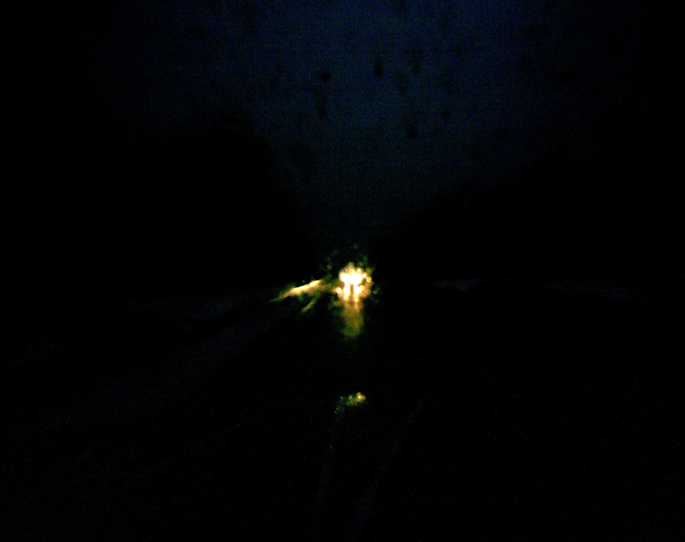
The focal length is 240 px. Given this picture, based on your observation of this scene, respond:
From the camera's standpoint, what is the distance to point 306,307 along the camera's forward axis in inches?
456

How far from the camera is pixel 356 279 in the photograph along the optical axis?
3241 cm

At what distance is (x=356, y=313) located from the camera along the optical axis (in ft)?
31.6

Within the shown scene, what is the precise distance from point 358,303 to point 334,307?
7.01 ft

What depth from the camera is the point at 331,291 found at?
1989 centimetres

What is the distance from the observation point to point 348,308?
11.1 m

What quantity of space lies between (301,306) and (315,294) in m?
5.80

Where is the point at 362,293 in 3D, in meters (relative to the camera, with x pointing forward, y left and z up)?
(19.20, -1.54, -1.56)

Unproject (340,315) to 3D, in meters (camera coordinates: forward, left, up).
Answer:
(9.42, 0.14, -1.64)

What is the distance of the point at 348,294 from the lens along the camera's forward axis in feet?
60.4

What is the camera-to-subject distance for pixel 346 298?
51.5 feet

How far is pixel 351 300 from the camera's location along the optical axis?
47.6ft

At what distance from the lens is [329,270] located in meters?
60.2

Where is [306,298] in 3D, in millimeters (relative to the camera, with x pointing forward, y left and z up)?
(13643, 2103, -1420)

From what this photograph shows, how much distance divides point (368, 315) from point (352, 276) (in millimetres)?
23312
